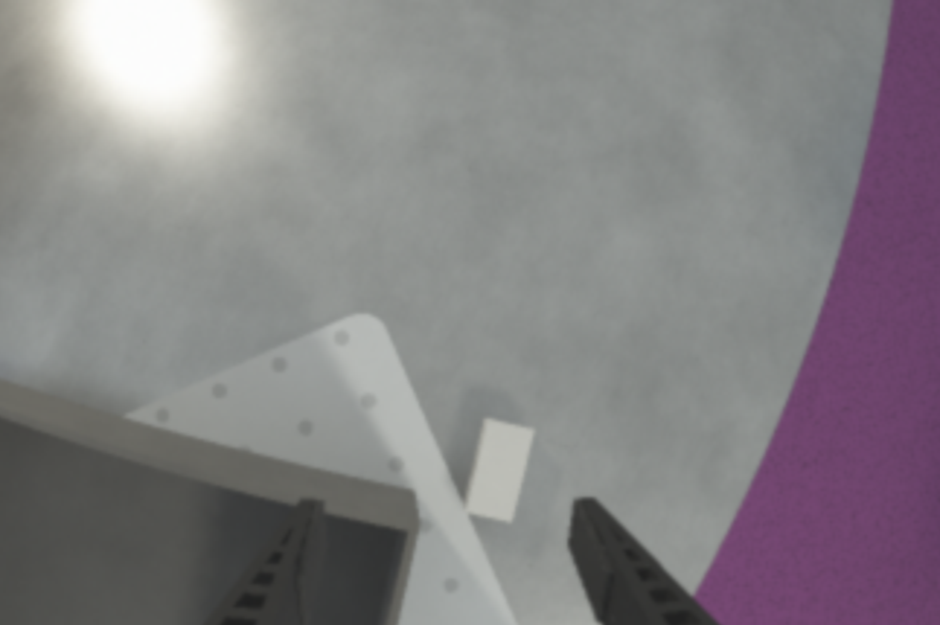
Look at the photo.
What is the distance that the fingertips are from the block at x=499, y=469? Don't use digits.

Ten centimetres

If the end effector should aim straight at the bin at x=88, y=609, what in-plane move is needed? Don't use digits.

Seventeen centimetres to the left, then ten centimetres down

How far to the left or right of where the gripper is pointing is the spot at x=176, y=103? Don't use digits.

Fourteen centimetres to the left

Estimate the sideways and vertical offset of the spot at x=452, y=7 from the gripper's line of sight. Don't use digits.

One centimetre to the right, then nineteen centimetres up

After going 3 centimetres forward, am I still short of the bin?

Yep

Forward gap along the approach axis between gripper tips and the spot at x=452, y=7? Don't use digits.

Nineteen centimetres

